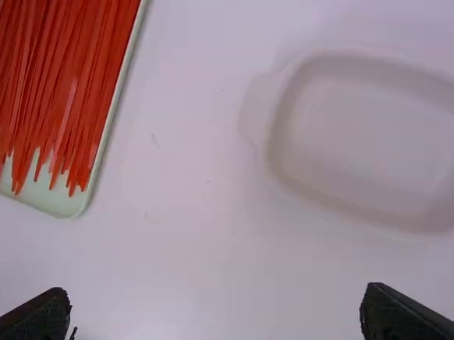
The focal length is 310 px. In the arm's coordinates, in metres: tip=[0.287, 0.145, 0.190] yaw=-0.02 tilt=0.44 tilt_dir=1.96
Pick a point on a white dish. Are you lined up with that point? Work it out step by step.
White dish: at (352, 129)
Going straight down, the gripper lands at: (257, 213)
Error right in the image ≈ 0.091 m
Error up in the image ≈ 0.081 m
Image right, in the arm's axes = (cos(yaw), sin(yaw)) = (cos(-0.02), sin(-0.02)) = (1.000, -0.020)
Image up, in the arm's axes = (-sin(yaw), cos(yaw)) = (0.020, 1.000)
Move = error right × image right + error up × image up = 0.091 × (1.000, -0.020) + 0.081 × (0.020, 1.000) = (0.093, 0.079) m
New position = tip + move = (0.287, 0.145) + (0.093, 0.079) = (0.380, 0.224) m
Distance to move = √(0.093² + 0.079²) = 0.122 m
Lined up (within 0.02 m)? 0.122 ≥ 0.02, so no
